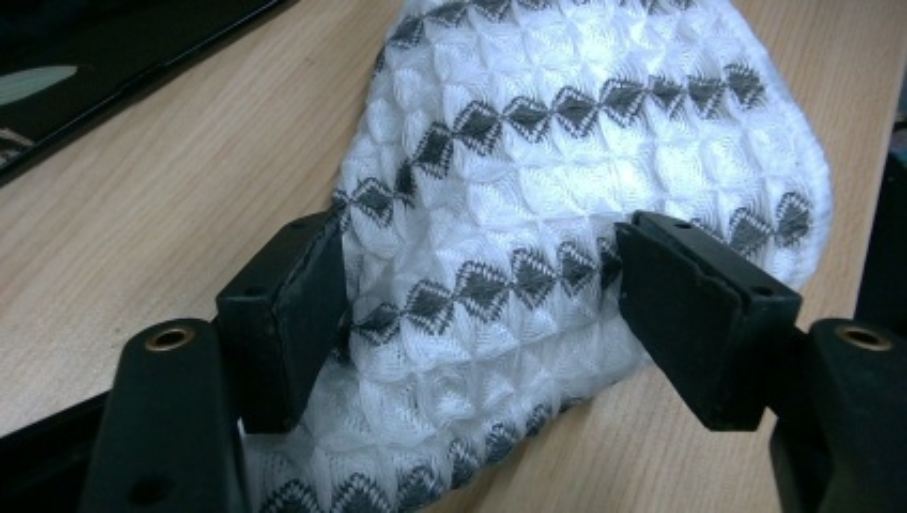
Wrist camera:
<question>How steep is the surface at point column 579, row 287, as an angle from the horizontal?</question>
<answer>29 deg</answer>
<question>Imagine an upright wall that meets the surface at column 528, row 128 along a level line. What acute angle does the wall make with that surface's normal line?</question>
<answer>6 deg</answer>
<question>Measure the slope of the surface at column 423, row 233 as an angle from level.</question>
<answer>48 deg</answer>
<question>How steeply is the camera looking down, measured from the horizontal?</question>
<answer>70 deg</answer>
